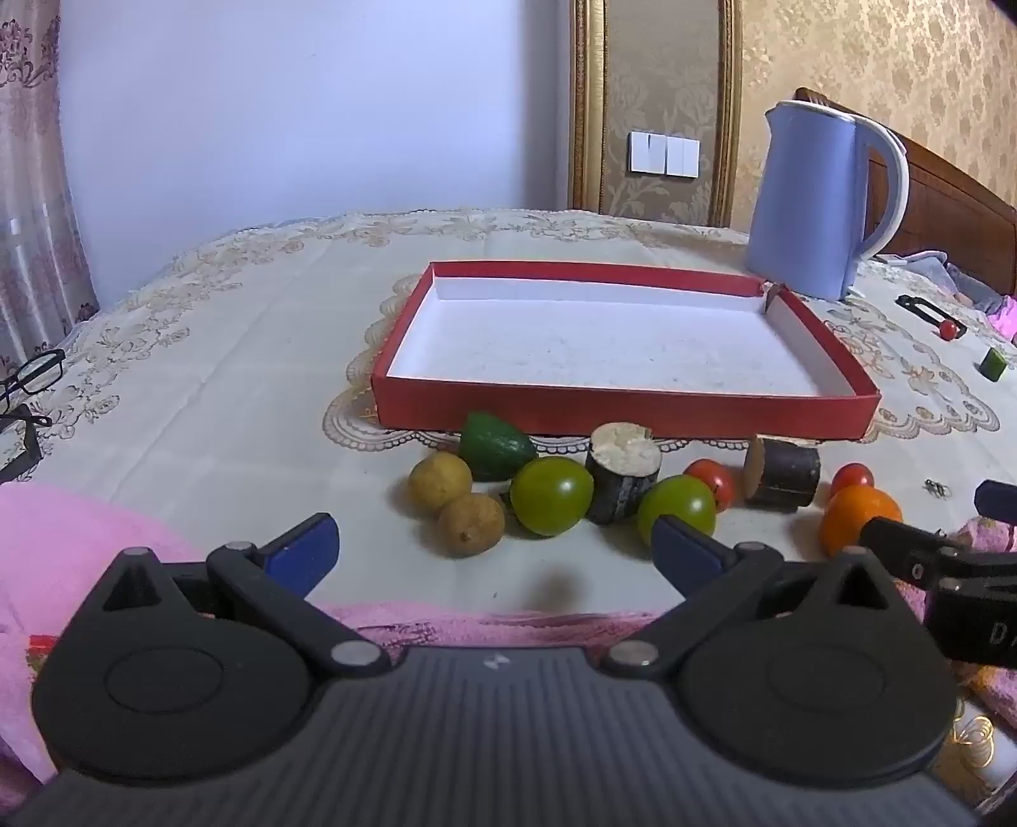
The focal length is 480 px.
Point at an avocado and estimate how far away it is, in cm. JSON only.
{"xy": [496, 449], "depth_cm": 21.4}
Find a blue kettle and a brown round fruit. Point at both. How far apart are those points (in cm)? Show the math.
Blue kettle: at (806, 242), depth ≈ 43.2 cm
Brown round fruit: at (471, 523), depth ≈ 17.8 cm
Offset across the image ≈ 42.8 cm
Depth offset = 43.2 - 17.8 = 25.4 cm
Distance = √(offset across the image² + depth offset²) = √(42.8² + 25.4²) = 49.8 cm
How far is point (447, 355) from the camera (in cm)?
32.2
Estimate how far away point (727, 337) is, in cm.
34.8
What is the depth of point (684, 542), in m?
0.11
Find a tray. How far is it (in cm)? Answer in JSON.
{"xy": [563, 348], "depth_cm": 32.6}
